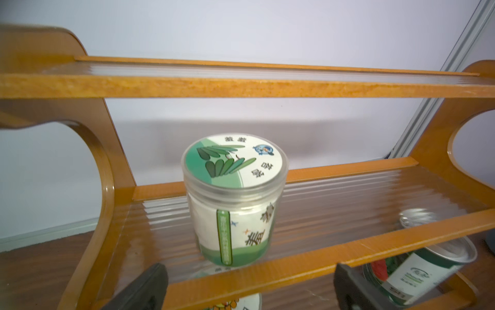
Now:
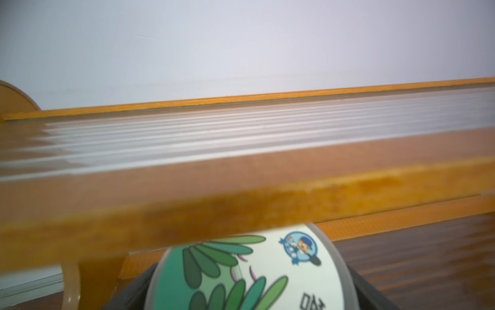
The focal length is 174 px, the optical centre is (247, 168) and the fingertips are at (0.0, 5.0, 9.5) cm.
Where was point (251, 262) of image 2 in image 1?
[236, 153]
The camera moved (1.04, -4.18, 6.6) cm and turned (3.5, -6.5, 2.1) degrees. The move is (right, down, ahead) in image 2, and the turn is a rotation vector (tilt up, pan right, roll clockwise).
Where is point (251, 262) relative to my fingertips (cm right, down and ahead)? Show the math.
Match in image 1: (236, 153)
Lens distortion: small, but non-square pixels can throw off triangulation
Depth by eye ≈ 7.3 cm
Right of the camera ≈ 0.2 cm
Down from the camera ≈ 3.7 cm
Offset = (right, down, depth) - fingertips = (0.2, 3.7, 7.3) - (0.0, 5.0, 9.5) = (0.2, -1.3, -2.2) cm
Between the fingers? no
